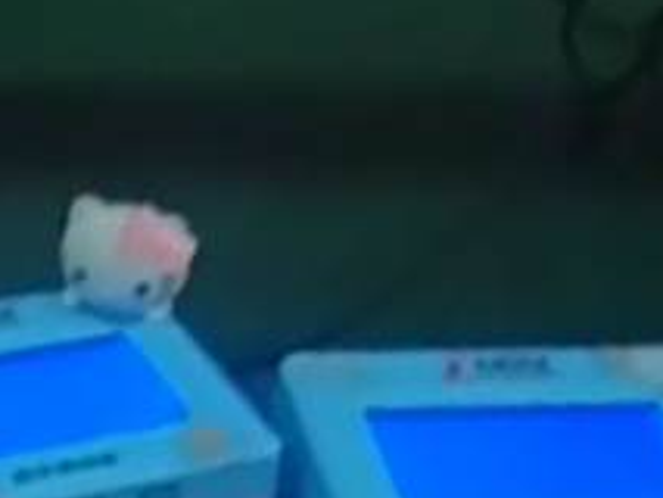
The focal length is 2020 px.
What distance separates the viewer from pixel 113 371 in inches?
18.04

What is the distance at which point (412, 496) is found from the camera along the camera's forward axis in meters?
0.433

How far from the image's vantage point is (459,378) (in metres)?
0.469

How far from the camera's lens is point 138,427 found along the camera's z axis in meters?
0.443

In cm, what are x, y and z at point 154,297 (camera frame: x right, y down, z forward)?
(-4.1, 1.1, 46.7)

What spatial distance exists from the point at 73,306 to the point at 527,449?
110 mm

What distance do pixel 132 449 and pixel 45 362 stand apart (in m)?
0.037

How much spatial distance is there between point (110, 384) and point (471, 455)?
0.082 meters

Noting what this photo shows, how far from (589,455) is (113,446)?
0.108 metres

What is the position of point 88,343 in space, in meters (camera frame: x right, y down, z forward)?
(-0.056, 0.022, 0.465)

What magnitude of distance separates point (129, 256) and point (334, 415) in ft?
0.199

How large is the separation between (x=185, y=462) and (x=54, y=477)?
3.1cm

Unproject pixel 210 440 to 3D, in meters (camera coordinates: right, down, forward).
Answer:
(-0.026, 0.042, 0.440)

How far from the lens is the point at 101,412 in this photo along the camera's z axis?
0.447 metres

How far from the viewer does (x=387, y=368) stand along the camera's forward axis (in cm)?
46.5

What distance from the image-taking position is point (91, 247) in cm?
46.7

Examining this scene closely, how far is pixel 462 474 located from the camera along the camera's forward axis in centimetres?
44.2

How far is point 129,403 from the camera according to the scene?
0.451 m
